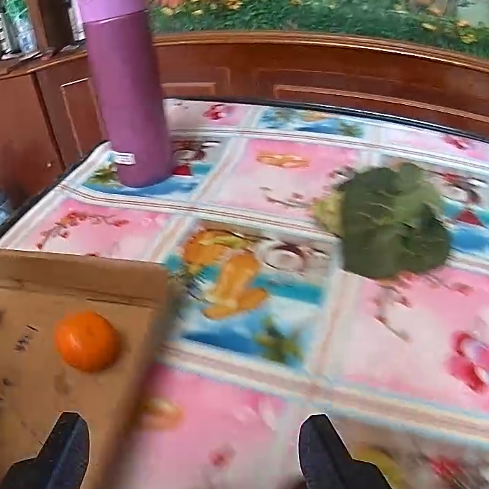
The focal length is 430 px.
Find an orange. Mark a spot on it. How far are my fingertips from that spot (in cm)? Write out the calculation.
Where the fingertips would meet: at (195, 427), depth ~ 12.9 cm
Orange: at (87, 342), depth ~ 24.8 cm
Forward = object depth - fingertip depth = 24.8 - 12.9 = 11.9 cm
Right of the fingertips ~ -6.3 cm
Down from the fingertips ~ -1.7 cm
Straight-line distance = sqrt(forward**2 + right**2 + down**2) = sqrt(11.9**2 + (-6.3)**2 + (-1.7)**2) = 13.6 cm
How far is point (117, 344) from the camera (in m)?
0.26
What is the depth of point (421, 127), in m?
0.43
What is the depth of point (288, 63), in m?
1.02
